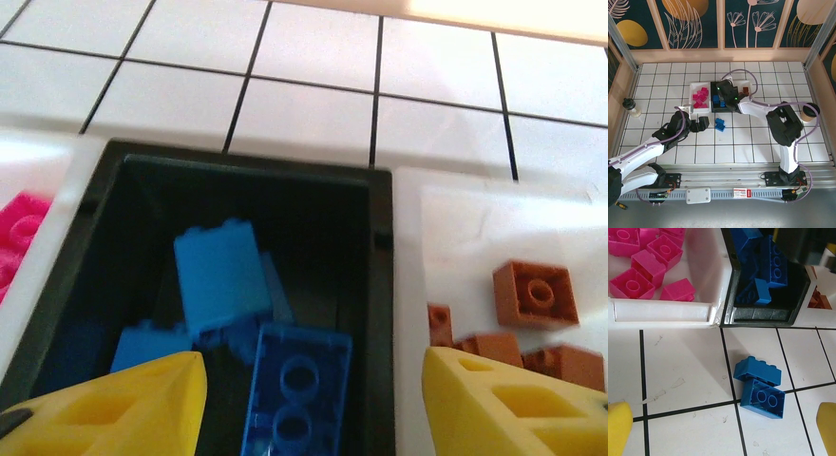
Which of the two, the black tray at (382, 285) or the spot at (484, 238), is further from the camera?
The spot at (484, 238)
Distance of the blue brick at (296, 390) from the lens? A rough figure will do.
5 in
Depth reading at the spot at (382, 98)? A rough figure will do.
11 in
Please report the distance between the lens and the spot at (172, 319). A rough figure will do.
8 in
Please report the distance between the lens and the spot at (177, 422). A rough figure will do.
3 in
